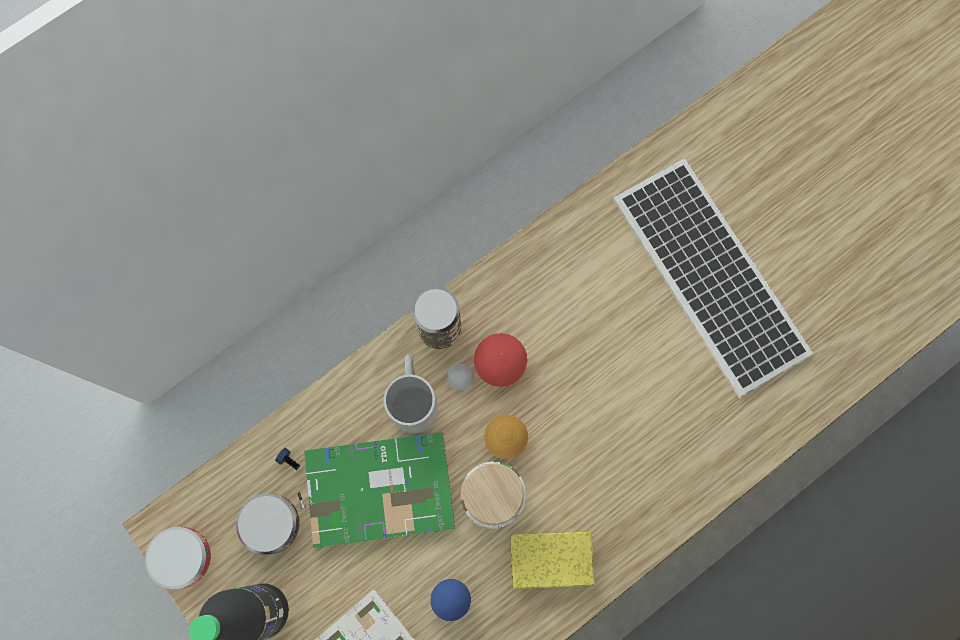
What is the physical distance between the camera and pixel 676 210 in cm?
149.5

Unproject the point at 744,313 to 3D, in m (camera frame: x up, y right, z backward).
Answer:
(0.010, 0.396, -1.462)

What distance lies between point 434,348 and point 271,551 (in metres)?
0.372

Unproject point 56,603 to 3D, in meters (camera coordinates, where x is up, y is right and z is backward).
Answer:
(-0.600, -0.896, -2.064)

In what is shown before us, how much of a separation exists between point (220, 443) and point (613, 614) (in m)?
0.923

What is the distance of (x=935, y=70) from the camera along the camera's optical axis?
61.57 inches

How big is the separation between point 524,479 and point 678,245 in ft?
1.389

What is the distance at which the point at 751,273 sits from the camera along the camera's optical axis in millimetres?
1472

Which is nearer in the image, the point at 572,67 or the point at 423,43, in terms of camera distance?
the point at 423,43

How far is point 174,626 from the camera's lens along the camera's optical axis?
2053mm

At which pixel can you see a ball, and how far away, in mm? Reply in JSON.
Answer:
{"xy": [460, 377], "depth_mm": 1416}

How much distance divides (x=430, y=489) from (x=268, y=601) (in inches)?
10.62

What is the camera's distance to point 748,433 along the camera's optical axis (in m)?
1.436

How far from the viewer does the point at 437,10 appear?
4.993ft

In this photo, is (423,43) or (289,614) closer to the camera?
(289,614)

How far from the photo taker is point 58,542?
2.091 meters

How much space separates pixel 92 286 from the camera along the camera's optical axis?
153.4cm

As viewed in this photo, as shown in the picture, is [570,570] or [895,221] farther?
[895,221]
